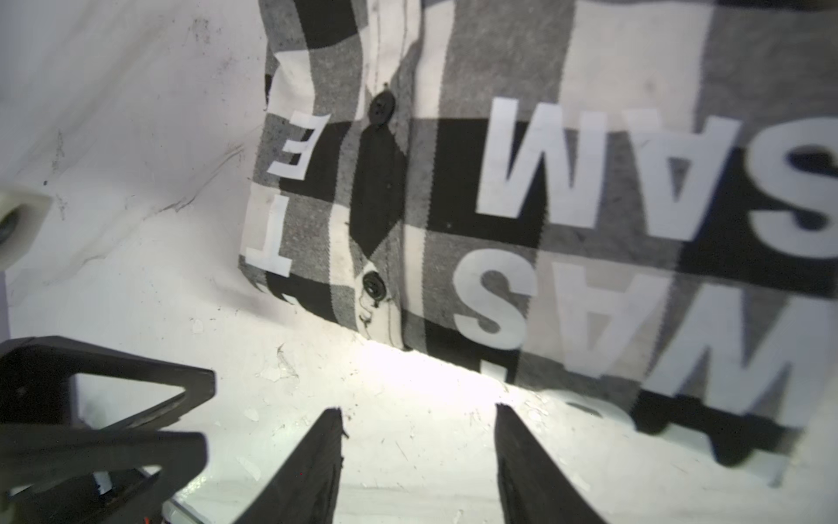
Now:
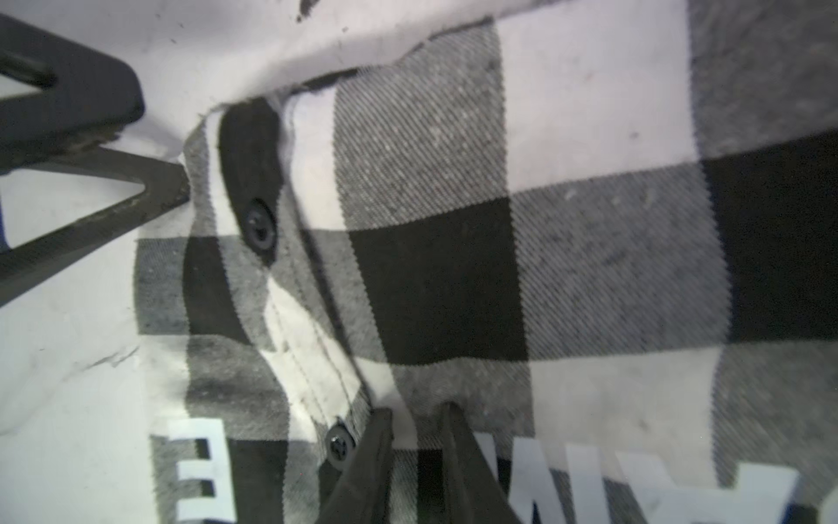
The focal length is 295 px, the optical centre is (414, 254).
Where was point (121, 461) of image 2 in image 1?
[169, 281]
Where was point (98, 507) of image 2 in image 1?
[148, 315]
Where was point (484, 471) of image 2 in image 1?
on the gripper
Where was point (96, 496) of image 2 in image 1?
[148, 307]
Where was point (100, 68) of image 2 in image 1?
moved
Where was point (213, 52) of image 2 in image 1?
out of view
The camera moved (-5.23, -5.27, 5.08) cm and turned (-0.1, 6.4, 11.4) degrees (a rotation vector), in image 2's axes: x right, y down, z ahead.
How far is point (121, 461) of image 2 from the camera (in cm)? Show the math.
Same point in image 1: (169, 281)
Lens distortion: small, but non-square pixels can throw off triangulation
Depth by eye ~ 18.1 cm
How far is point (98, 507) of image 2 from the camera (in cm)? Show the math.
Same point in image 1: (148, 315)
Lens distortion: small, but non-square pixels can throw off triangulation
Depth by eye ~ 19.4 cm
